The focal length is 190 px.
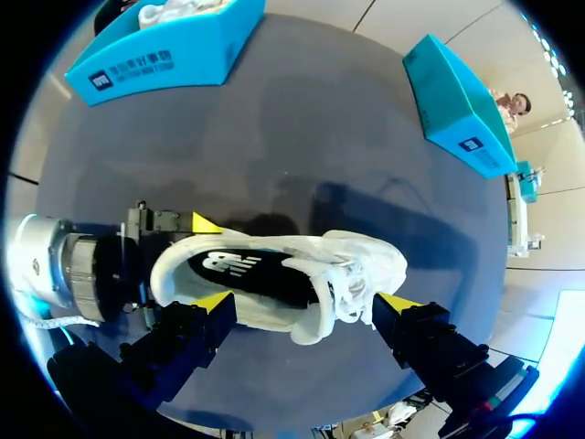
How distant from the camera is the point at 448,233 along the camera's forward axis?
33.2 cm

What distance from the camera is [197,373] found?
7.68 inches

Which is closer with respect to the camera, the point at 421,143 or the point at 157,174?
the point at 157,174

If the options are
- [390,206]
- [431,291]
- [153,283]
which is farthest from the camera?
[431,291]

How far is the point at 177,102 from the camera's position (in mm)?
210

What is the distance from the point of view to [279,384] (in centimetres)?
22.7

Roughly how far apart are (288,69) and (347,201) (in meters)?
0.261

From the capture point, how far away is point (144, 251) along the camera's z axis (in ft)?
0.633

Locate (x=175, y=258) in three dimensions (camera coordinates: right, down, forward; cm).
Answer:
(-9.8, 2.5, 12.0)

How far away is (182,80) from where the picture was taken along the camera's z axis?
0.198 m

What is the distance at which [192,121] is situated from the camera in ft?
0.713

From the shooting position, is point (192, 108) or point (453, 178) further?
point (453, 178)

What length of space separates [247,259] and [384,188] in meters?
0.231

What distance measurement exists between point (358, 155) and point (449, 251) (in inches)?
11.31

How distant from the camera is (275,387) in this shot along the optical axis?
225mm

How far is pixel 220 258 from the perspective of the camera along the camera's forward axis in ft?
0.602

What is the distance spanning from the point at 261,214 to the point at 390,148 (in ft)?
0.811

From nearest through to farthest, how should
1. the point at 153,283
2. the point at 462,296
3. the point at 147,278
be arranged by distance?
1. the point at 153,283
2. the point at 147,278
3. the point at 462,296

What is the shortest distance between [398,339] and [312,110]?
1.004ft

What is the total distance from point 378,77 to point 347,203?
0.318 m

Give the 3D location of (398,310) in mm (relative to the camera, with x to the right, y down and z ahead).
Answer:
(43, 40, 76)

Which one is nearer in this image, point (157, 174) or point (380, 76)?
point (157, 174)

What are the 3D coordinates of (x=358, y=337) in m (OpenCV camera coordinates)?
(0.086, 0.181, 0.265)
